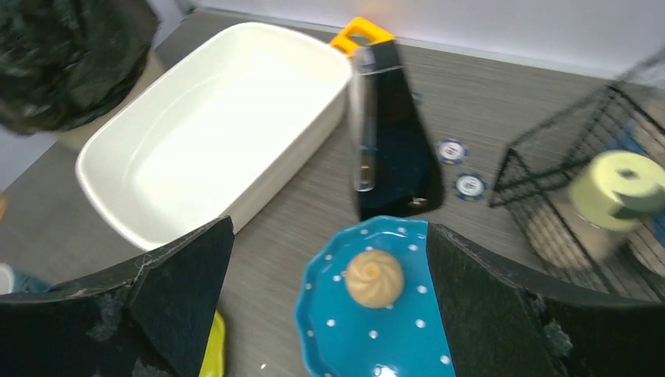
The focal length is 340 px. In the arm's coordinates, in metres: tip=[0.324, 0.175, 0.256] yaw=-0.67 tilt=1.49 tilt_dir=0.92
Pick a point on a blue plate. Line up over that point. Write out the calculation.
Blue plate: at (361, 342)
Going straight down, the gripper lands at: (376, 336)
Gap right in the picture ≈ -0.015 m
Gap up in the picture ≈ -0.005 m
Picture right, in the arm's axes = (cos(yaw), sin(yaw)) = (cos(-0.67), sin(-0.67)) = (0.784, -0.621)
Picture up, in the arm's axes = (-sin(yaw), cos(yaw)) = (0.621, 0.784)
Move = gap right × picture right + gap up × picture up = -0.015 × (0.784, -0.621) + (-0.005) × (0.621, 0.784) = (-0.015, 0.005) m
Goal = tip + move = (0.324, 0.175) + (-0.015, 0.005) = (0.309, 0.180) m
Length of the move = √((-0.015)² + 0.005²) = 0.016 m
Already lined up (within 0.02 m)? 0.016 < 0.02, so yes
